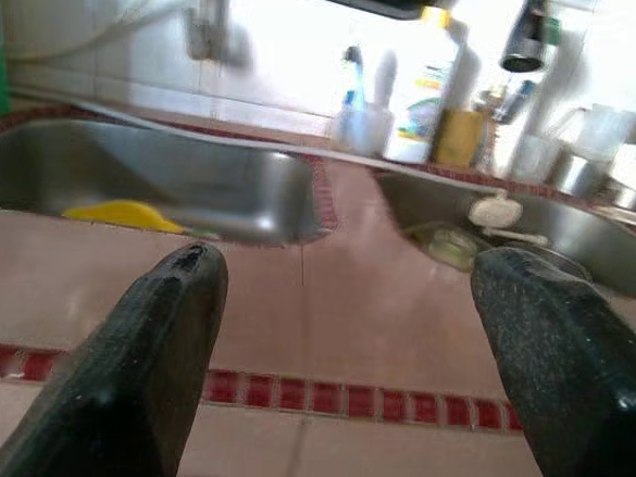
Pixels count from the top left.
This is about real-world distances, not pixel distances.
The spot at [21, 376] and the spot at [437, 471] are 23.7 cm apart.
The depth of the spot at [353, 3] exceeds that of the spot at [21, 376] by 42.4 cm.
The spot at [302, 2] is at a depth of 64.7 cm.
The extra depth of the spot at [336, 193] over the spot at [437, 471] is 26.2 cm.
